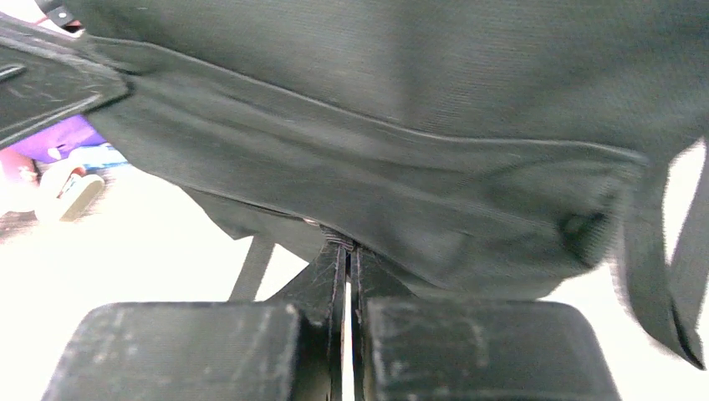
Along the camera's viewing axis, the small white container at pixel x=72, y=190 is 0.40m out.
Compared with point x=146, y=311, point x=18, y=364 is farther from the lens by 0.33m.
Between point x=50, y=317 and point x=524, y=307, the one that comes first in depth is point x=524, y=307.
